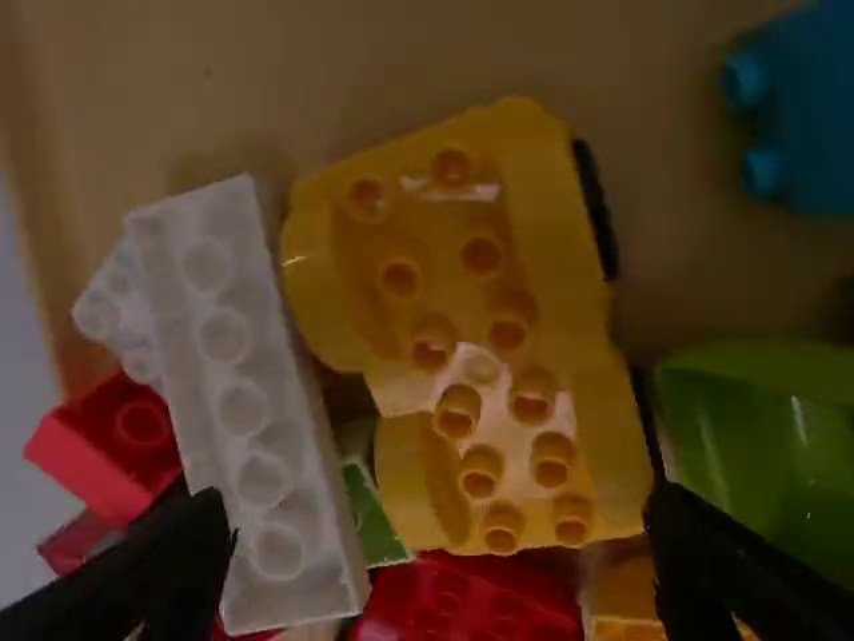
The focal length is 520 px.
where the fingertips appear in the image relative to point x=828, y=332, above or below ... below
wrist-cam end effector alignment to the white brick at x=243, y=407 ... left by 4.4 cm, up by 0.5 cm
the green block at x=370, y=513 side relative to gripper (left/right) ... left
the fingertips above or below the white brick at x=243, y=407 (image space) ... below
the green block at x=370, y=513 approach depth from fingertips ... 1.6 cm
